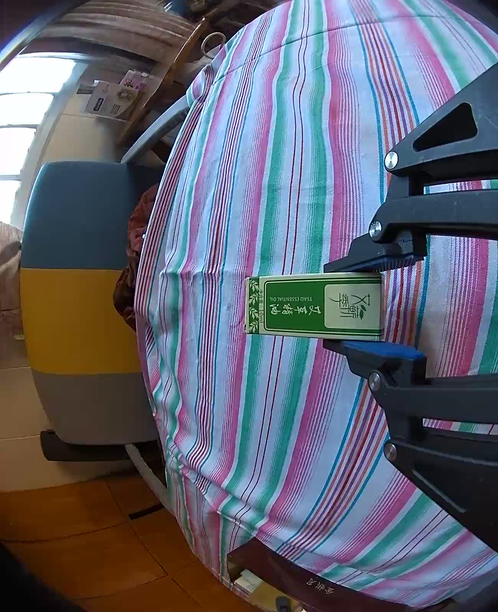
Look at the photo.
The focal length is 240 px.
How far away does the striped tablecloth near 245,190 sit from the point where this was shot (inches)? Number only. 8.1
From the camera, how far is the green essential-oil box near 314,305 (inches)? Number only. 4.3
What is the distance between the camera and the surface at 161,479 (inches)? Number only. 26.4
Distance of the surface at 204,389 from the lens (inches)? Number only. 10.0
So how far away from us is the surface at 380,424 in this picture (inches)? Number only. 5.2
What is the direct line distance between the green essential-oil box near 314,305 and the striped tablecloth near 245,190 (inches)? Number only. 6.0
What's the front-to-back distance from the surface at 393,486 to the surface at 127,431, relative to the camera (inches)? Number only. 25.7
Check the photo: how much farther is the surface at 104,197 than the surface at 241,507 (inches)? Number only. 13.4
